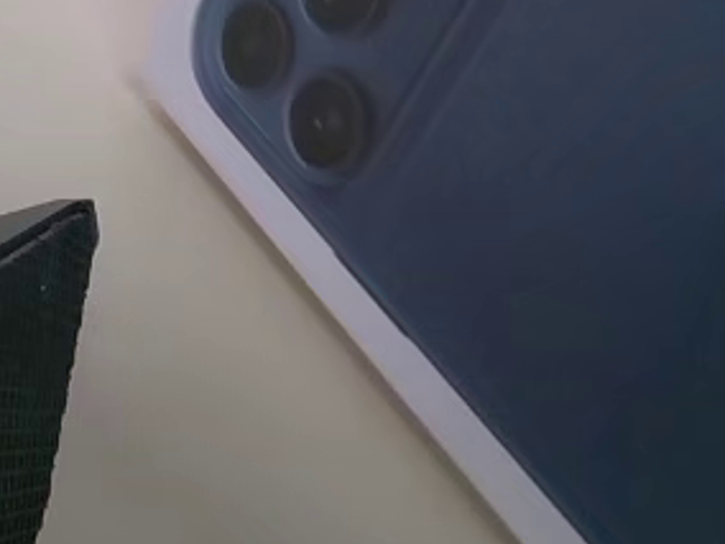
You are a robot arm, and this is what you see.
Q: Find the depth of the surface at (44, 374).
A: About 9 cm from the camera.
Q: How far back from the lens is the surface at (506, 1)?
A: The depth is 13 cm.
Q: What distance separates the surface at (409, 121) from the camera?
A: Depth: 14 cm.
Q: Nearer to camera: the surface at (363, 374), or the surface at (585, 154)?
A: The nearer one is the surface at (585, 154).
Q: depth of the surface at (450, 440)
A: About 15 cm from the camera.
